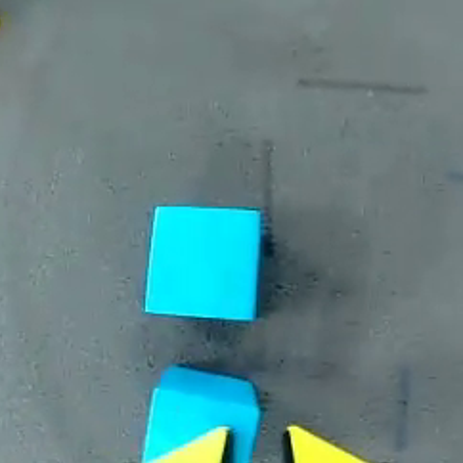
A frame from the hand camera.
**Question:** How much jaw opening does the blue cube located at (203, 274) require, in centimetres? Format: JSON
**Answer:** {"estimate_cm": 2.9}

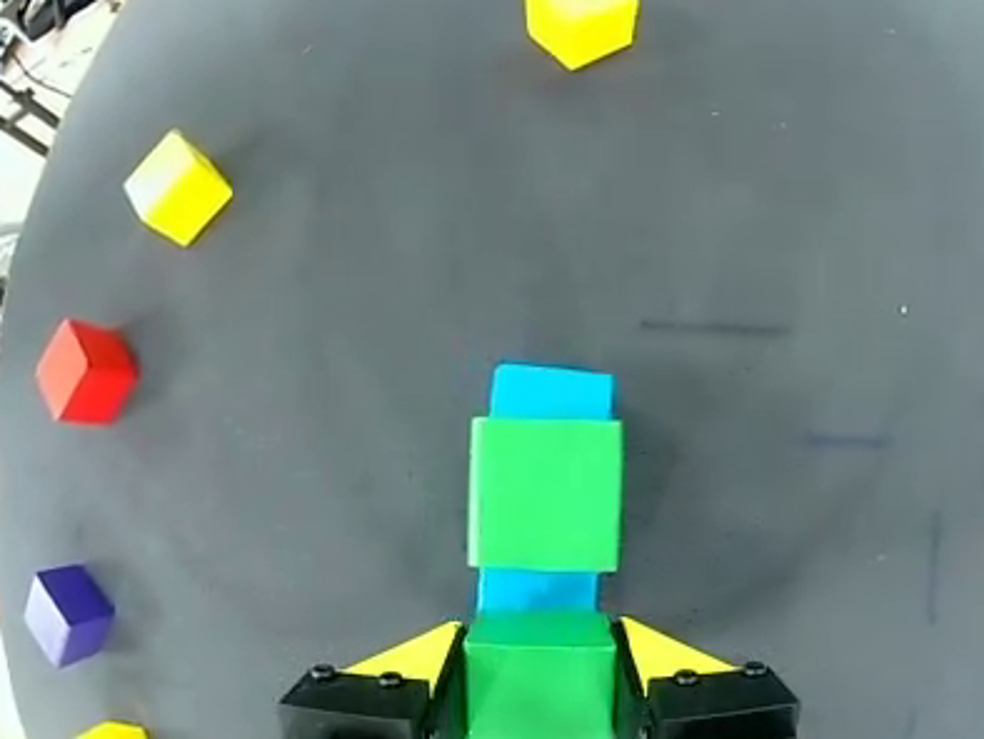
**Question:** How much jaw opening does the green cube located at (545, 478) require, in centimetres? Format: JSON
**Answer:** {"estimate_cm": 2.9}

